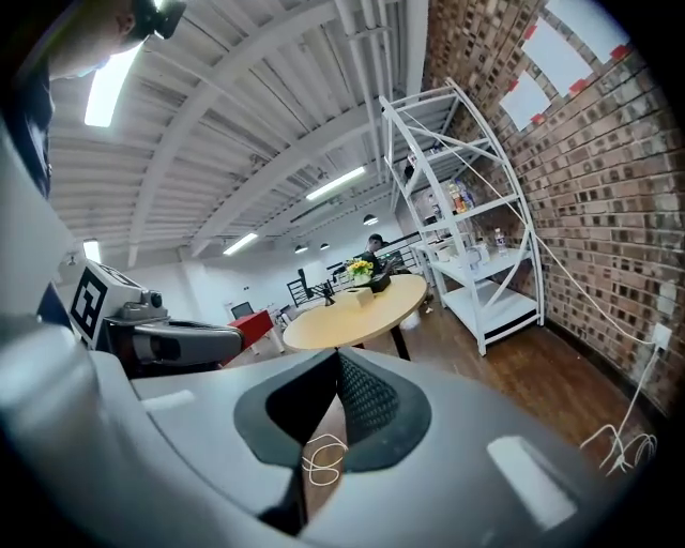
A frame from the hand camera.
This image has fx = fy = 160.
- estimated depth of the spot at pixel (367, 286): 1.05 meters.
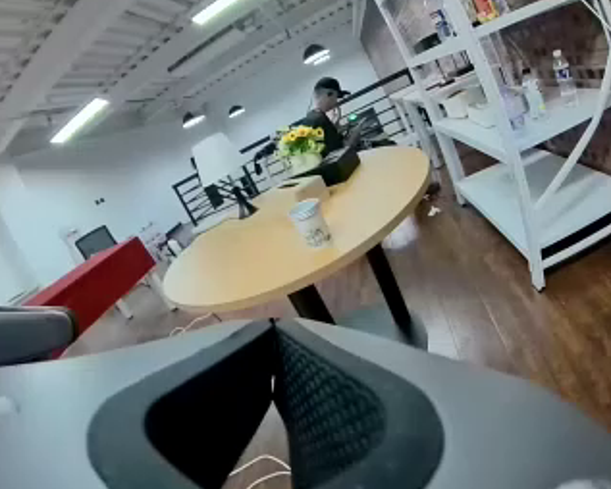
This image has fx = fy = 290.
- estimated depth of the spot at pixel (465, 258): 1.40 meters.
